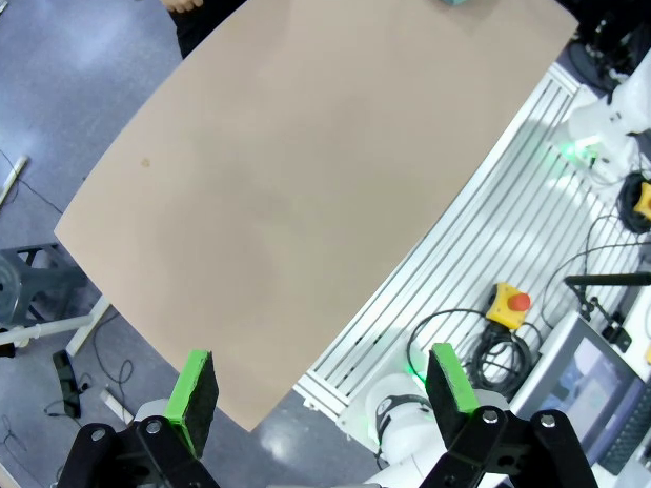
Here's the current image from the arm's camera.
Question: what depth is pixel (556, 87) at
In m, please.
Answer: About 0.811m.

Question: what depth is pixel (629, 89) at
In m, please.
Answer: About 0.549m.

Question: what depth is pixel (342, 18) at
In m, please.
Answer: About 0.697m.

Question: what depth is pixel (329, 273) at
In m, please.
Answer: About 0.664m.

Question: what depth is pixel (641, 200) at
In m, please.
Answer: About 0.748m.

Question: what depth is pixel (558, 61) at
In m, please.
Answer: About 1.577m.

